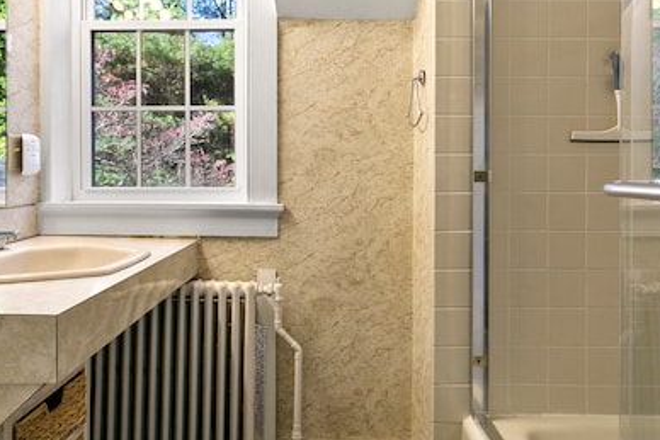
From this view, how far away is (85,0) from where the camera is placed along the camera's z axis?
2.25 metres

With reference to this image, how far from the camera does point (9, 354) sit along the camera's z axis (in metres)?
1.11

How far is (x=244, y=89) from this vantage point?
225cm

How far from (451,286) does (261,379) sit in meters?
0.84

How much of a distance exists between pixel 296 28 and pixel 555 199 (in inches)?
44.2

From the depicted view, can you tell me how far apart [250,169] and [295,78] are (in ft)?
1.26

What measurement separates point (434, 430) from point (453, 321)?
344mm

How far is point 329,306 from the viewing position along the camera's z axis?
2210mm

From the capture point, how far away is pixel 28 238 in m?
2.09

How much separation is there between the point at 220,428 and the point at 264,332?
1.19 ft

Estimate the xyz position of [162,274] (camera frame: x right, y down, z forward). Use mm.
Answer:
(-509, 163, 1741)

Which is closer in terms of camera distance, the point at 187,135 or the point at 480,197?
the point at 480,197

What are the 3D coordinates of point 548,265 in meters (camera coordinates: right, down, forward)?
(0.73, 0.15, 1.96)

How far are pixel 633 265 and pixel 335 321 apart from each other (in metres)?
1.33

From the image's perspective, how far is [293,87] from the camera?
2.15 metres

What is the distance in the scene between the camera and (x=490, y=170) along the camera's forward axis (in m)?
1.77

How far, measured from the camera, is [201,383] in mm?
2117

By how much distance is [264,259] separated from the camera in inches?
86.4

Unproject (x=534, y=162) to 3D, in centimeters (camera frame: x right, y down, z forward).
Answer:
(68, -20, 191)

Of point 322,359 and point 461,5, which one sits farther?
point 322,359
